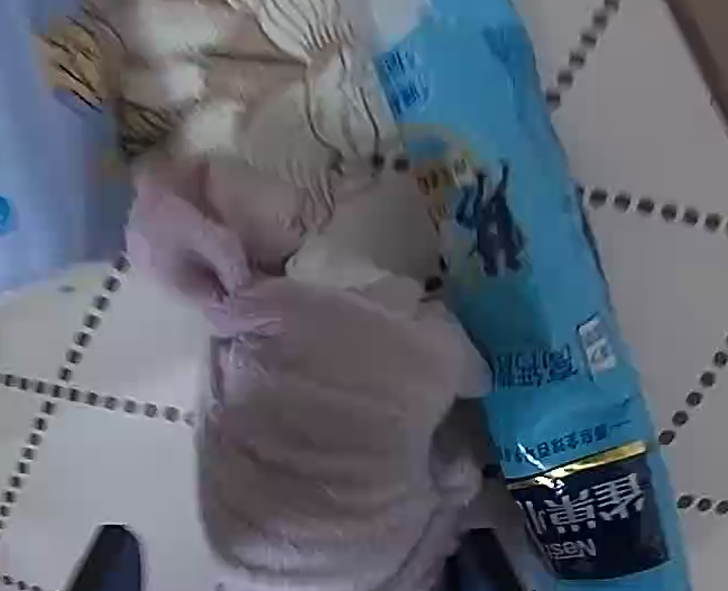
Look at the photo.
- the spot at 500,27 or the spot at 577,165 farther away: spot at 577,165
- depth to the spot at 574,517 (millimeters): 111
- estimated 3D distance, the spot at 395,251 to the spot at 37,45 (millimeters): 79
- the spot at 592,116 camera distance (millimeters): 126
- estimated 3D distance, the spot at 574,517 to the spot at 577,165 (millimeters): 65
